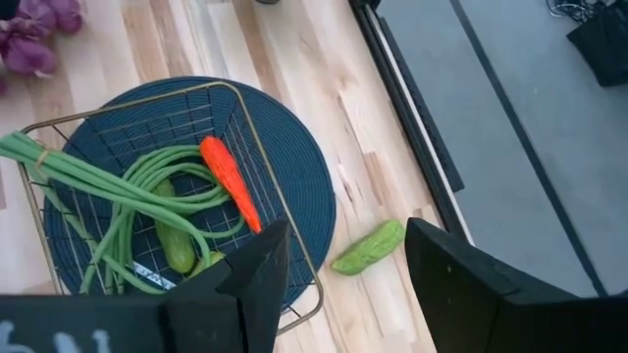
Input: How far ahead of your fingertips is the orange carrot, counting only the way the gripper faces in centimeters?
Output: 30.3cm.
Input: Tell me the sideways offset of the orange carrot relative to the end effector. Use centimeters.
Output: Left 14.0cm.
